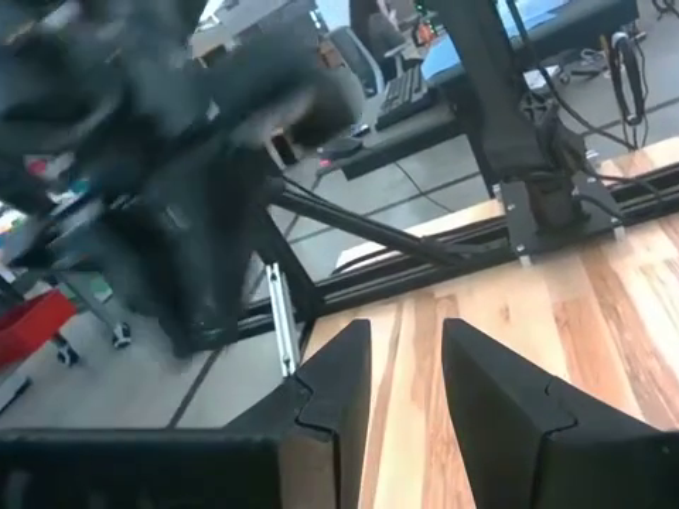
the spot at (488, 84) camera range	451 mm.
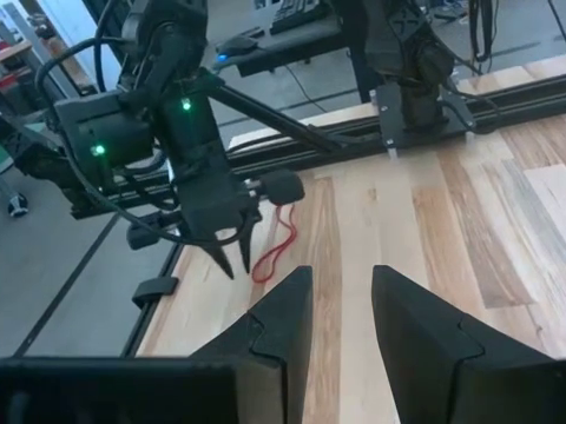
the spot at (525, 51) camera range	2406 mm.
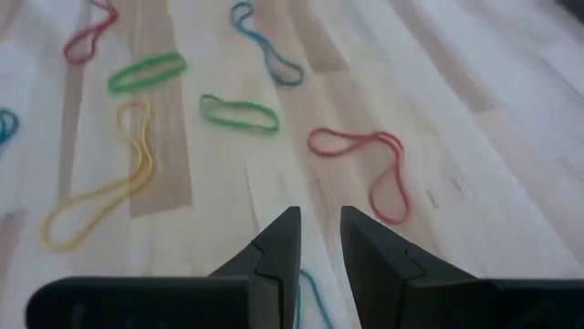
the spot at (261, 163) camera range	246 mm.
